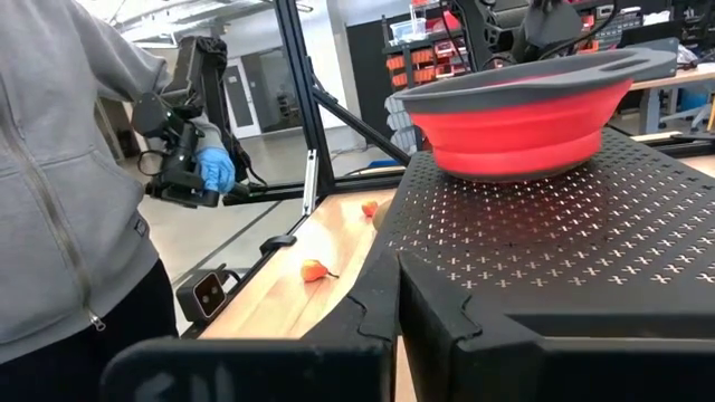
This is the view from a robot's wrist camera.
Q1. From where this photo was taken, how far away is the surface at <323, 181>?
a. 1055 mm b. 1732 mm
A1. a

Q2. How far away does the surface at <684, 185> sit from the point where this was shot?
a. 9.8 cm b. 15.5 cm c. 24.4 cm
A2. c

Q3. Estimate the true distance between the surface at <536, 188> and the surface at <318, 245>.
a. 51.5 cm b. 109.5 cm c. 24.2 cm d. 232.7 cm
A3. a

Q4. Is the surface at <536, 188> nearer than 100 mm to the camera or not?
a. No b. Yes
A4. a

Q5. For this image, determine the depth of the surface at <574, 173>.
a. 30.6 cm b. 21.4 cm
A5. a

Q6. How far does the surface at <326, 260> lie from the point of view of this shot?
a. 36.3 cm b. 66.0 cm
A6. b

